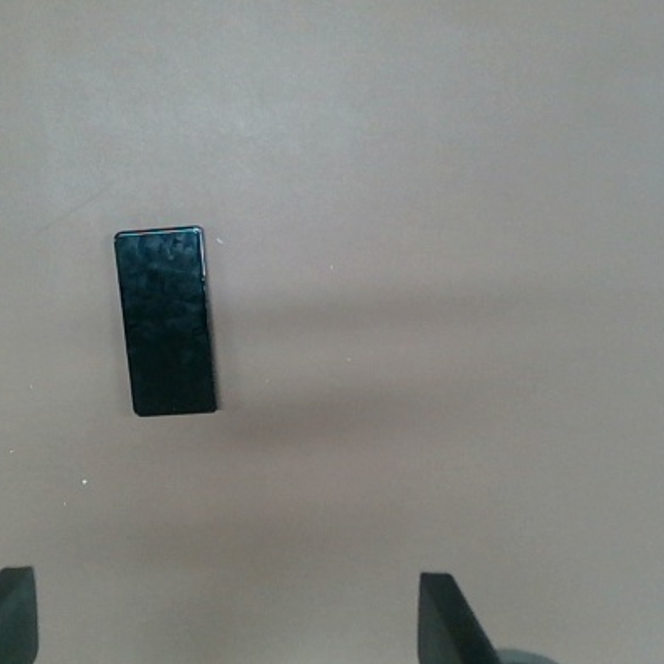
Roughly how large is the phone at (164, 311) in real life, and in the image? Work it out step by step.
True span ≈ 15.8 cm
Endpoints: (157, 230), (174, 414)
Span in pixels = sqrt((174 - 157)^2 + (414 - 230)^2) = 185 px
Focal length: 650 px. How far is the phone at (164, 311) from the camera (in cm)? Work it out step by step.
Distance from the camera = focal length * true span / span in pixels = 650 * 15.8 / 185 = 55.5 cm
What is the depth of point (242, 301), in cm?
55.0
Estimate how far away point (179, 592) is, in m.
0.609
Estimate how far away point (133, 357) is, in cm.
55.7
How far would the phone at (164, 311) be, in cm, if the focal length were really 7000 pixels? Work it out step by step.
Distance from the camera = focal length * true span / span in pixels = 7000 * 15.8 / 185 = 597.8 cm
